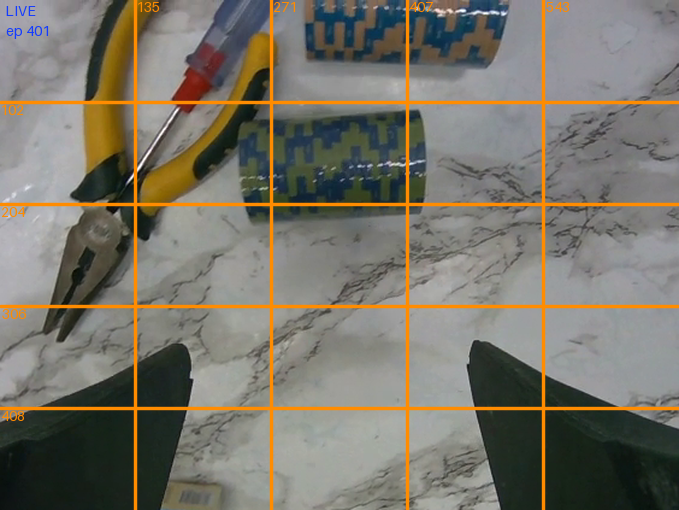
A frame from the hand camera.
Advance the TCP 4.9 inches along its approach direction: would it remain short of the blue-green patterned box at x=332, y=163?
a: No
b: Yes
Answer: a
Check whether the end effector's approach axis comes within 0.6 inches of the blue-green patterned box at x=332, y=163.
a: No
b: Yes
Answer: a
